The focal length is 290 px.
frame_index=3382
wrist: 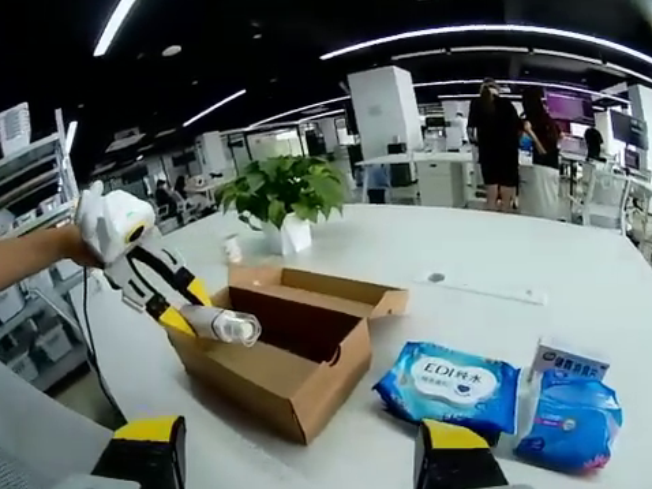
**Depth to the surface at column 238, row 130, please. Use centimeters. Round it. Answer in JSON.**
{"value_cm": 570}

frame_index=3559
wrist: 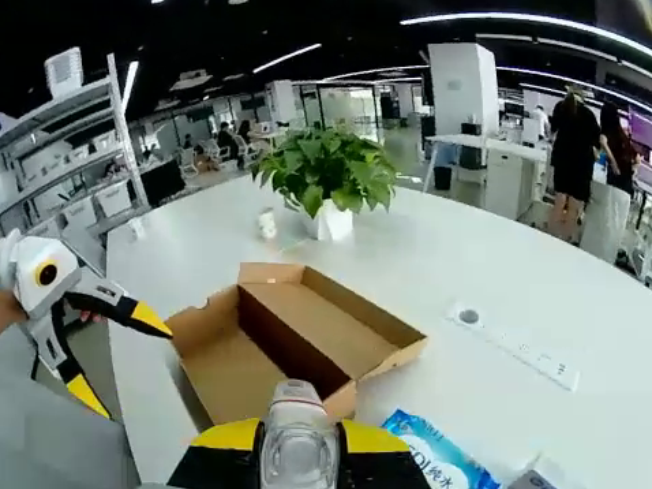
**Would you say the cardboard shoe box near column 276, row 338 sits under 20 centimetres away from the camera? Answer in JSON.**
{"value": false}

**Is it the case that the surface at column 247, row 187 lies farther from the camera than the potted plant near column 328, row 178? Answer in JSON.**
{"value": true}

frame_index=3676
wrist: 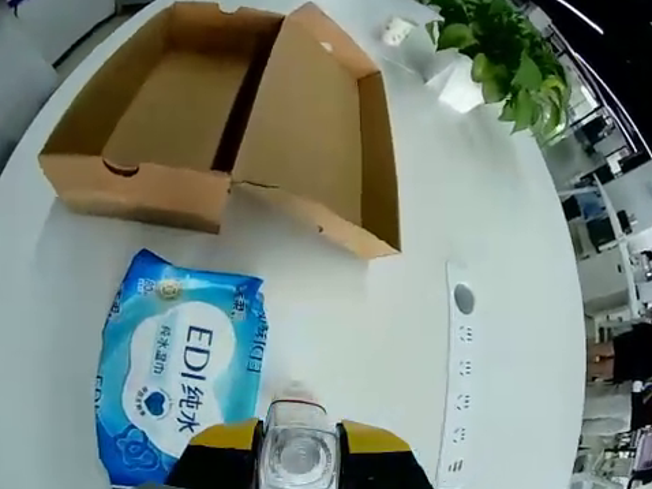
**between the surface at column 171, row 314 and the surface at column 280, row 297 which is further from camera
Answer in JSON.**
{"value": "surface at column 280, row 297"}

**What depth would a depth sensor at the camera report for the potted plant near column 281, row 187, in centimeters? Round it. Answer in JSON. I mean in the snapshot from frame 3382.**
{"value_cm": 78}

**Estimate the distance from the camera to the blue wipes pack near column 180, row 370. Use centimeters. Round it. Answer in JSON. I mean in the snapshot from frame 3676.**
{"value_cm": 16}

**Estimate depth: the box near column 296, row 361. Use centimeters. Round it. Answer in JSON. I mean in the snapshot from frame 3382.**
{"value_cm": 42}

